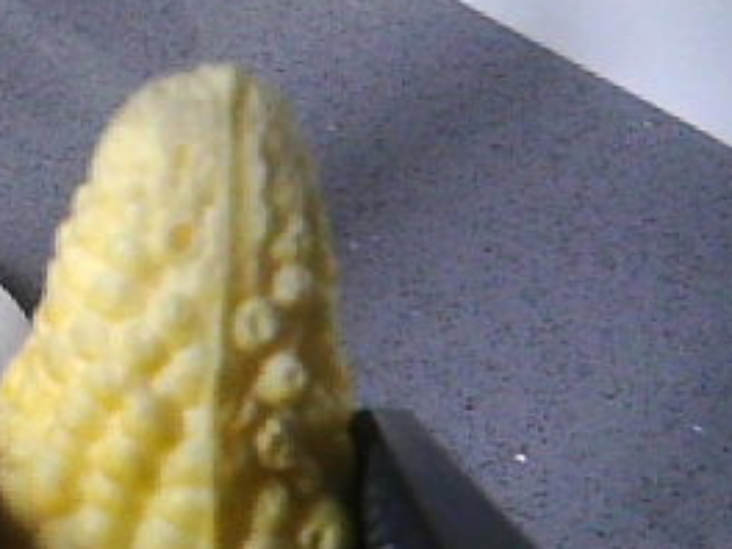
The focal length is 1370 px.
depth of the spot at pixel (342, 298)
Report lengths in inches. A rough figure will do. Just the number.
24

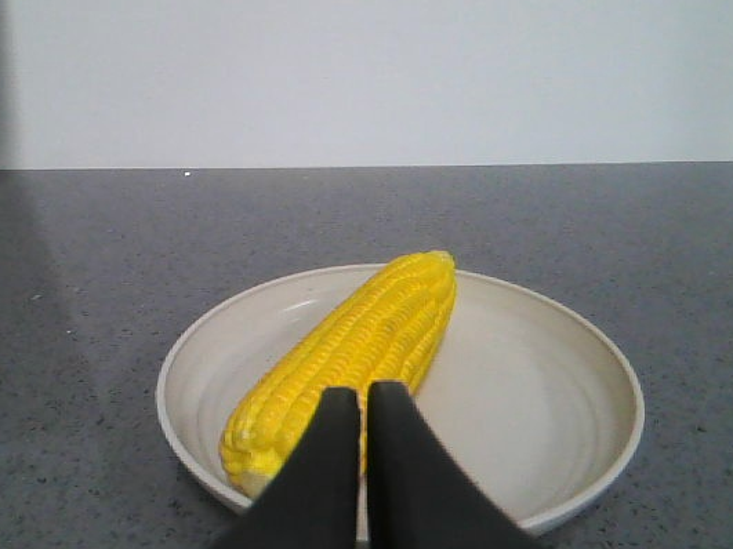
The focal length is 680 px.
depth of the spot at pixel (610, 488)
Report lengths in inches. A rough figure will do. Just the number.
10

